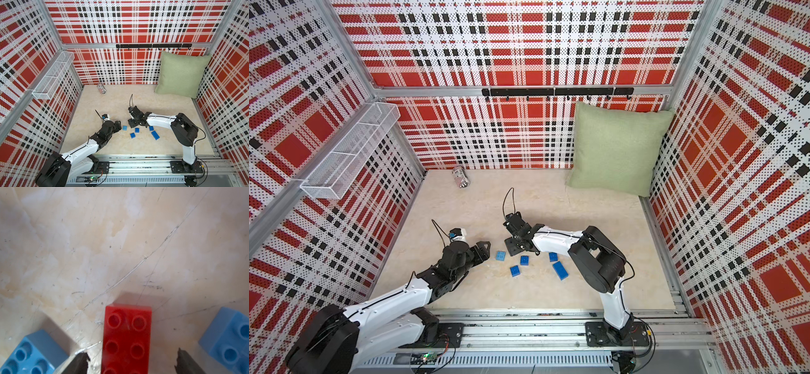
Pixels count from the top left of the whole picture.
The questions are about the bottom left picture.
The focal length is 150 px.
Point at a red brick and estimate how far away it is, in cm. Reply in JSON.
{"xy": [124, 360], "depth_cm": 9.7}
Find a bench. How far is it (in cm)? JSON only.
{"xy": [77, 228], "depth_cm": 12.8}
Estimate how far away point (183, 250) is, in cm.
11.8
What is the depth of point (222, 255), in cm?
11.4
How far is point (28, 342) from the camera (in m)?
0.11
